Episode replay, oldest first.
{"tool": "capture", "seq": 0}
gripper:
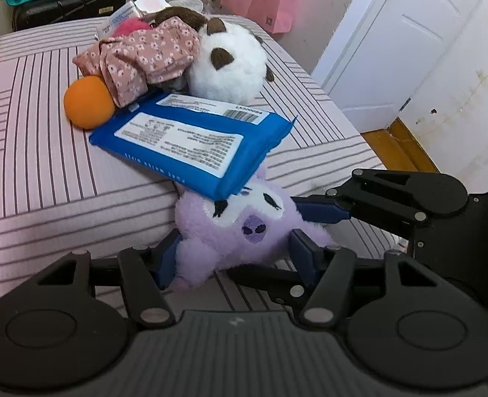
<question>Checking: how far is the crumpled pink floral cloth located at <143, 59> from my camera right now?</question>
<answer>About 16.0 cm</answer>
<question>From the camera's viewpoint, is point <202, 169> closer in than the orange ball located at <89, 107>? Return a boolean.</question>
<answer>True</answer>
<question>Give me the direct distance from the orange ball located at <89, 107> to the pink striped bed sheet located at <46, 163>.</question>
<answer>About 5.3 cm</answer>
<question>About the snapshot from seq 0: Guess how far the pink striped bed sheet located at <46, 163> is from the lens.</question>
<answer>About 16.5 cm</answer>
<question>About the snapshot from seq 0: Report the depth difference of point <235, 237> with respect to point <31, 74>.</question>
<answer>About -5.8 cm</answer>
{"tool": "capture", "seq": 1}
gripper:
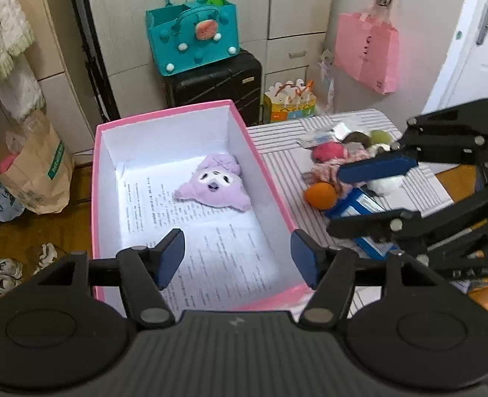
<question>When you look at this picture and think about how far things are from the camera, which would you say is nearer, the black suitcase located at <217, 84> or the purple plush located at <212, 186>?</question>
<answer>The purple plush</answer>
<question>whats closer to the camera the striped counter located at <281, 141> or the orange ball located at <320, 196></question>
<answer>The orange ball</answer>
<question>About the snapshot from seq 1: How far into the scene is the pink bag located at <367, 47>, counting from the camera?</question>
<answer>About 90.7 cm</answer>
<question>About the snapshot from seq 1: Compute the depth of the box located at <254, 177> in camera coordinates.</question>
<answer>About 36.8 cm</answer>
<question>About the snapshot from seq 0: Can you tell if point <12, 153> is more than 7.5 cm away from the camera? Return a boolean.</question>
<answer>True</answer>
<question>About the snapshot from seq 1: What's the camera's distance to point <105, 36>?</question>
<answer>About 76.5 cm</answer>
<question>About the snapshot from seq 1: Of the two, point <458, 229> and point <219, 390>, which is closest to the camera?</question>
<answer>Point <219, 390></answer>
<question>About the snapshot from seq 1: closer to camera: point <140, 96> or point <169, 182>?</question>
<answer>Point <169, 182></answer>
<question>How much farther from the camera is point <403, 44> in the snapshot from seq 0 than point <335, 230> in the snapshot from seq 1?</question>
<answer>67.9 cm</answer>
